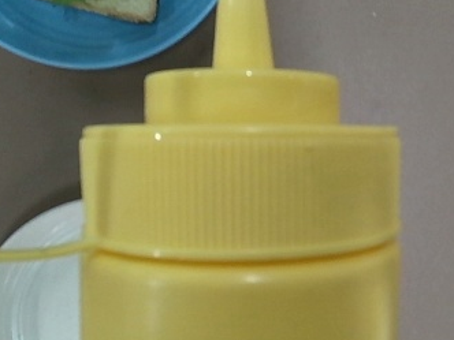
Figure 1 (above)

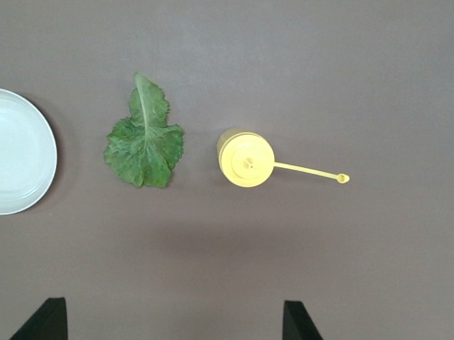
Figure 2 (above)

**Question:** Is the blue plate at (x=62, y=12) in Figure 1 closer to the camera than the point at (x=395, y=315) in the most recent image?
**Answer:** yes

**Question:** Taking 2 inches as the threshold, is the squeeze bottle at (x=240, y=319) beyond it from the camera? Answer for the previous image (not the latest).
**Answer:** yes

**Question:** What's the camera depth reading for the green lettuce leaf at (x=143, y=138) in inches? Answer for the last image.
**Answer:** 22.0

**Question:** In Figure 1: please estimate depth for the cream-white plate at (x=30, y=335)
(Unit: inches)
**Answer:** 14.9

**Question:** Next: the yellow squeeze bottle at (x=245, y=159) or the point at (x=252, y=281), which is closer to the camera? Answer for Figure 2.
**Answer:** yellow squeeze bottle at (x=245, y=159)

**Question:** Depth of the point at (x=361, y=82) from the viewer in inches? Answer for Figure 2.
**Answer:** 22.7

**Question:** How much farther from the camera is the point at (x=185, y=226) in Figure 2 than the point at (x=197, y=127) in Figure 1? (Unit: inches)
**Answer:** 20.8

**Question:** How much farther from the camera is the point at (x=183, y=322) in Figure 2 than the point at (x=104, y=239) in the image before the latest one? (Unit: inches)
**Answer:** 21.5

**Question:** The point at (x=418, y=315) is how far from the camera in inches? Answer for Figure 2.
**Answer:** 25.3

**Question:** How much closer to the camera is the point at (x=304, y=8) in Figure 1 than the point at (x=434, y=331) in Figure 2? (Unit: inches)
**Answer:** 12.1

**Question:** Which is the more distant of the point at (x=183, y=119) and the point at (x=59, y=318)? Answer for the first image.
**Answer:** point at (x=59, y=318)

